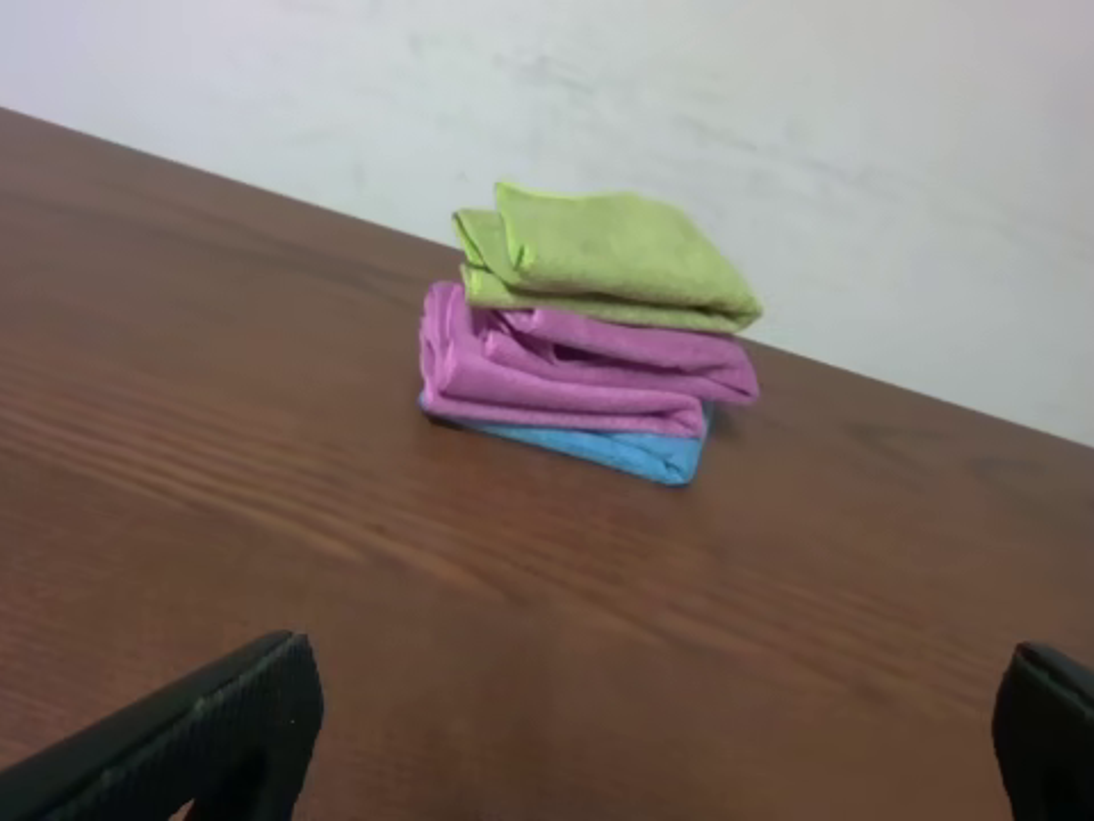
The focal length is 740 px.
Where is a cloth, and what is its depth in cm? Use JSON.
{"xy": [609, 258], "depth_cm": 38.6}
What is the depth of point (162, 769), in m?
0.07
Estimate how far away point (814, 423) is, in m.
0.53
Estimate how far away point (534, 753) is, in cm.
25.8
